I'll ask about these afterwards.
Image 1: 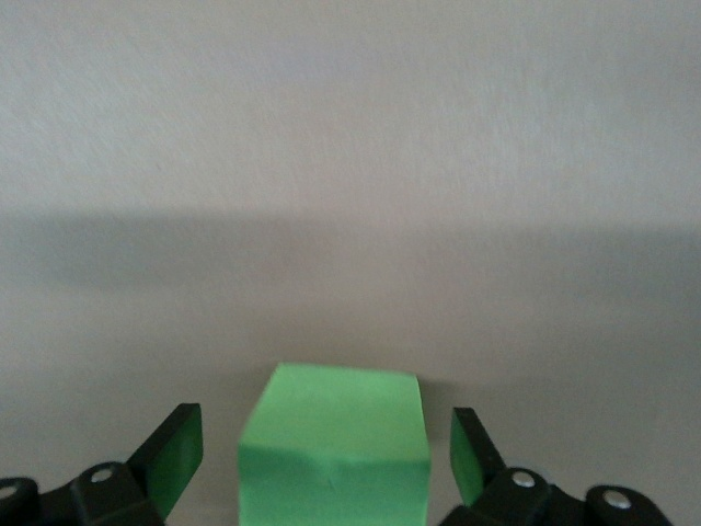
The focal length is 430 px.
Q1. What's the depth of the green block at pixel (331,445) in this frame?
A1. 12.8 cm

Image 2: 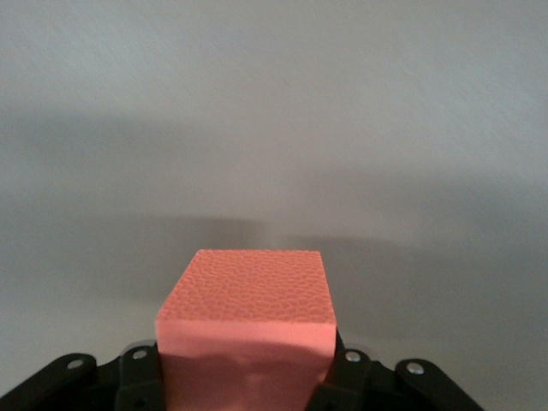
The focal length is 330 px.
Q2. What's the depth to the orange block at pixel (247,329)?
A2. 10.9 cm

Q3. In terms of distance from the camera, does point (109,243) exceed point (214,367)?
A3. Yes

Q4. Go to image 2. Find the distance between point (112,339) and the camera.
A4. 27.1 cm

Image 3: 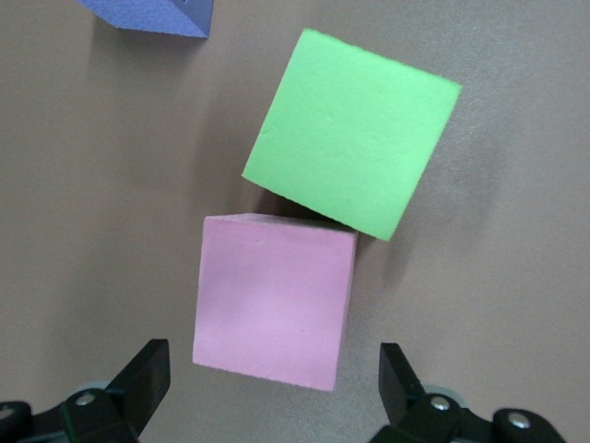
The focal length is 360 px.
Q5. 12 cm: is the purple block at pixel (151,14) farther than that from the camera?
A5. Yes

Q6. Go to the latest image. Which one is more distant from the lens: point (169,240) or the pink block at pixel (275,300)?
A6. Point (169,240)

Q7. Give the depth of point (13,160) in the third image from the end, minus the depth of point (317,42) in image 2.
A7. -4.0 cm

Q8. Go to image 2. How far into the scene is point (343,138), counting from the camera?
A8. 22.4 cm

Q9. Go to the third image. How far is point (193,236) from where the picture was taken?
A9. 21.1 cm

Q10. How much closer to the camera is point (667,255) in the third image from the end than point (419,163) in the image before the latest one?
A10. 5.5 cm

